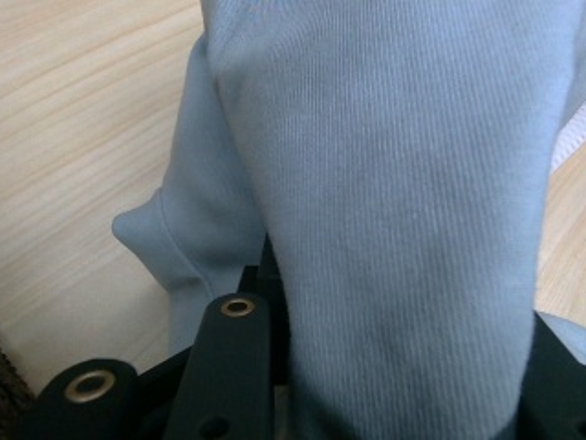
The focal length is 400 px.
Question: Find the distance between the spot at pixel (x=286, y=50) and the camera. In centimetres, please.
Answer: Approx. 7.8 cm

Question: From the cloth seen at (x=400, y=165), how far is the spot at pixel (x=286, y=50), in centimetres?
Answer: Approx. 3.3 cm

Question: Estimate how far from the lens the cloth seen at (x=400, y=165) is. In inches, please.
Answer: Approx. 2.6 in

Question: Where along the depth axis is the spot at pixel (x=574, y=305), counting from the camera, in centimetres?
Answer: Approx. 21.6 cm

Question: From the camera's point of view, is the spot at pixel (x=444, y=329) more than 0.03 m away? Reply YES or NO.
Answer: YES

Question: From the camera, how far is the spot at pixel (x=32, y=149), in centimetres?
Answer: Approx. 20.5 cm

